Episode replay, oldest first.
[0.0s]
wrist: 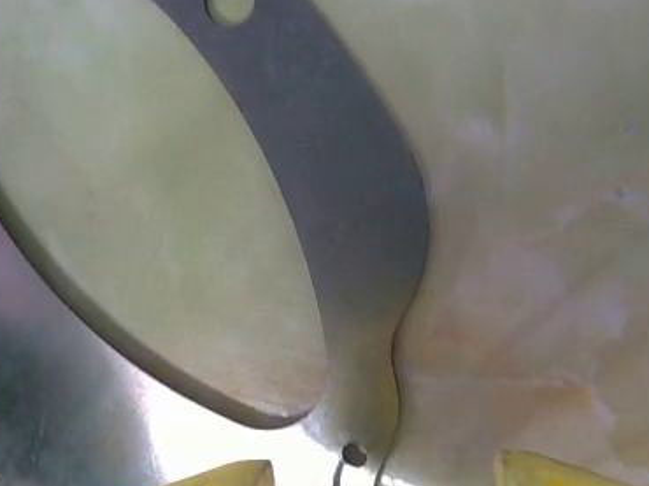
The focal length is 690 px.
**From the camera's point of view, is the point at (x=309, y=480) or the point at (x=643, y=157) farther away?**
point at (x=309, y=480)

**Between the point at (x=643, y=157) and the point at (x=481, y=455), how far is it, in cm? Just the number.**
5.0

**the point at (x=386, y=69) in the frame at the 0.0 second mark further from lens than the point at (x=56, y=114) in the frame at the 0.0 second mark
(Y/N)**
N

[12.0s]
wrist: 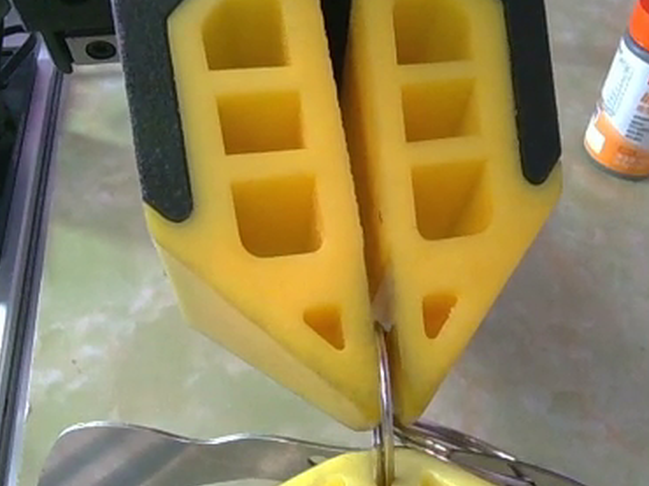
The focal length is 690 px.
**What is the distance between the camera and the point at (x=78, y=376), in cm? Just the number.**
32.0

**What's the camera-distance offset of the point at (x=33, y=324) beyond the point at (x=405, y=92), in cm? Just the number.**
25.1

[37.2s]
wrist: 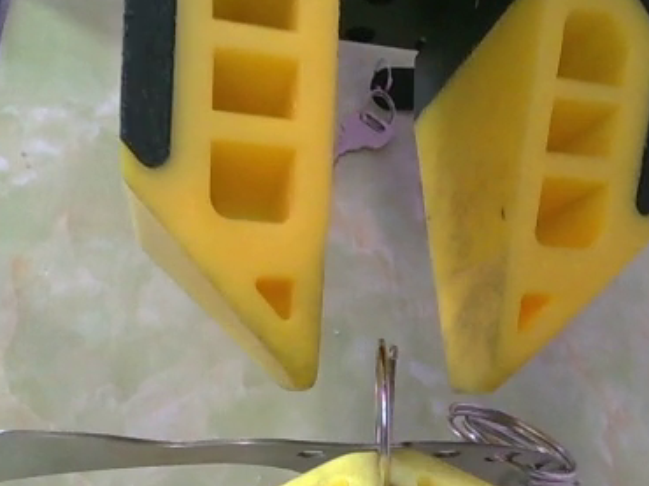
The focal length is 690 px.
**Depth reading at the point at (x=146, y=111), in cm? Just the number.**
8.3

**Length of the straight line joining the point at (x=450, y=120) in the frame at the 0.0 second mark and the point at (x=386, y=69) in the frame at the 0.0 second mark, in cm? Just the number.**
1.2

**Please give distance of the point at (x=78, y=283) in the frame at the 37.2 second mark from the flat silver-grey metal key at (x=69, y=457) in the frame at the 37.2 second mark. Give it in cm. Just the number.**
6.4

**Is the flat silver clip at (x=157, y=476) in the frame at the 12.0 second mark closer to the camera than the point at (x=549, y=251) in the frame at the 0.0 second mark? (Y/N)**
N

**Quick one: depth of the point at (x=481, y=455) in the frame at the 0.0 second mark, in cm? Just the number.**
10.3

